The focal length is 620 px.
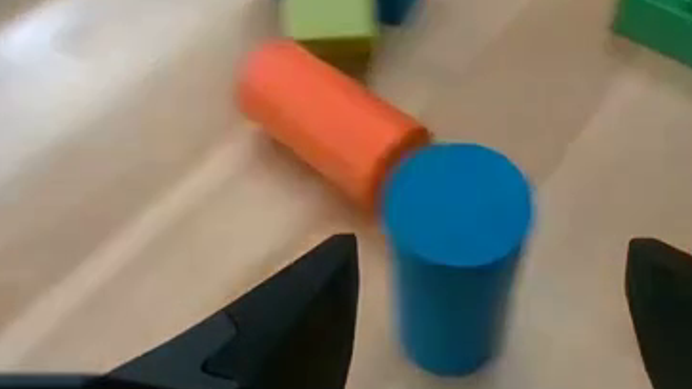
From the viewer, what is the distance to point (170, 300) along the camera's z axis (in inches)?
7.19

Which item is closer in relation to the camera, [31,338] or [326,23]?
[31,338]

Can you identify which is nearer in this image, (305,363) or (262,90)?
(305,363)

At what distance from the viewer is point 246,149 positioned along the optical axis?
21.3 cm

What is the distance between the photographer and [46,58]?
0.816ft

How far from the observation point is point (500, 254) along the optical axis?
112 mm

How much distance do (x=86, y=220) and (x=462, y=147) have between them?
130mm

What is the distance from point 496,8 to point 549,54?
0.03 m

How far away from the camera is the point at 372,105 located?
18.1cm

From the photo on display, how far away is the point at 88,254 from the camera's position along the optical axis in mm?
195

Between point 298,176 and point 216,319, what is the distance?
0.429 ft

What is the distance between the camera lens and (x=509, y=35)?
23.6 centimetres

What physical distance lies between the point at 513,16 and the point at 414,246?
16.1cm

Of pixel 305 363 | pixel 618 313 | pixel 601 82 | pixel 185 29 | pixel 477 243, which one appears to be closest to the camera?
pixel 305 363

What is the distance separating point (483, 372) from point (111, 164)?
0.449ft

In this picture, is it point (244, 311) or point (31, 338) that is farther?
point (31, 338)

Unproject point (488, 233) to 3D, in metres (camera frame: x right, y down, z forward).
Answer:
(0.027, 0.007, 0.114)

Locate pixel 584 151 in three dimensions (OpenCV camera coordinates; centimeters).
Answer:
(8.0, -1.4, 19.8)

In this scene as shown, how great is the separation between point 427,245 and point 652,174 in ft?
0.38

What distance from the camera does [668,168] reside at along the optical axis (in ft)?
0.63

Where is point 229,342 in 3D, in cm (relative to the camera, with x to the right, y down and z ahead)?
(-1.2, 1.6, 6.9)

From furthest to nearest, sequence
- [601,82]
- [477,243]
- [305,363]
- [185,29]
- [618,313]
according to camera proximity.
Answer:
[185,29] → [601,82] → [618,313] → [477,243] → [305,363]

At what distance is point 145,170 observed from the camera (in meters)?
0.21
